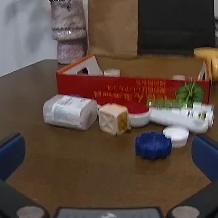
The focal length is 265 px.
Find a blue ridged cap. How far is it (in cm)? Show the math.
Position in the image: (153, 146)
Endpoints: (134, 145), (172, 145)
Apparent size = 172 − 134 = 38 px
Physical size ≈ 5.4 cm
Distance from the camera = focal length × physical size ÷ apparent size = 265 × 5.4 ÷ 38 = 37.7 cm
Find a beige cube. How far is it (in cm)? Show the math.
Position in the image: (114, 119)
Endpoints: (98, 119), (129, 119)
Apparent size = 129 − 98 = 31 px
Physical size ≈ 5.4 cm
Distance from the camera = focal length × physical size ÷ apparent size = 265 × 5.4 ÷ 31 = 46.2 cm
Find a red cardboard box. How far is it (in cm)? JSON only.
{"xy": [134, 90], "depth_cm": 53.8}
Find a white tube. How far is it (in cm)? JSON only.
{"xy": [182, 119], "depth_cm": 43.8}
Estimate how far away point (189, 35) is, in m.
0.825
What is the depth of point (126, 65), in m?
0.768
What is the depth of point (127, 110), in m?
0.448
